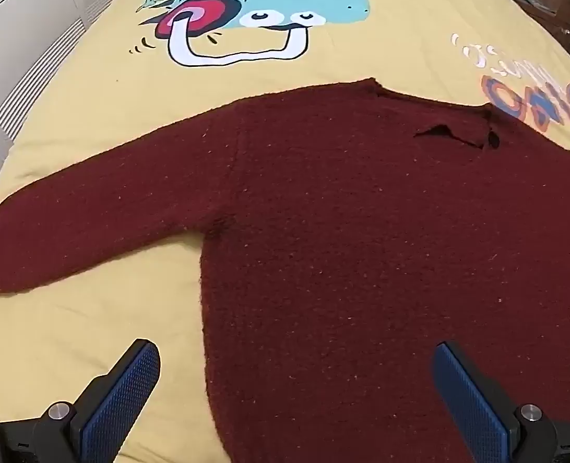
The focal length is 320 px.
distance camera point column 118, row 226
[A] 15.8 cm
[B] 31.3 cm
B
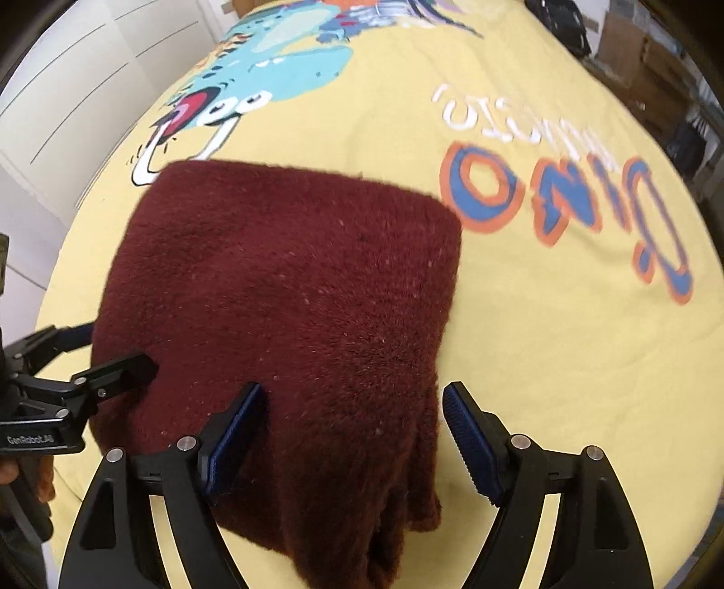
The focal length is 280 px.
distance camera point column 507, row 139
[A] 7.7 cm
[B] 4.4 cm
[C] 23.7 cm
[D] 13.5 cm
C
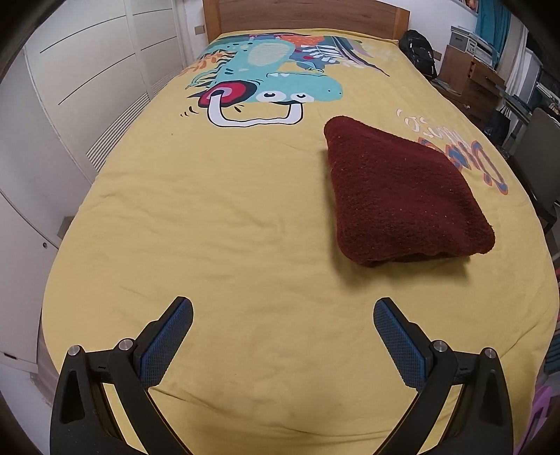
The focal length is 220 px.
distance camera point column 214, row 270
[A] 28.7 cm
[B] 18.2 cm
A
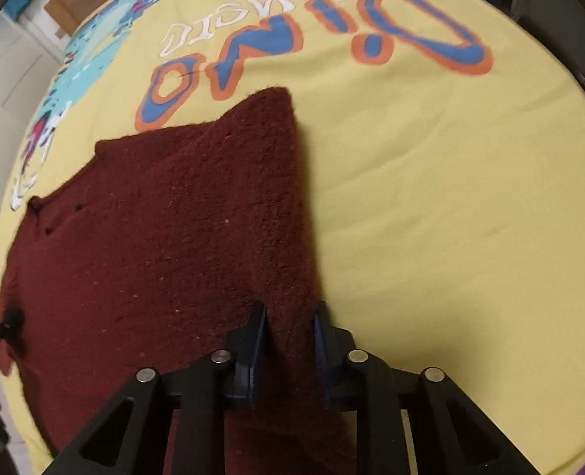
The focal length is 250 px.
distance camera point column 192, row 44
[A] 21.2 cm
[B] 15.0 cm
A
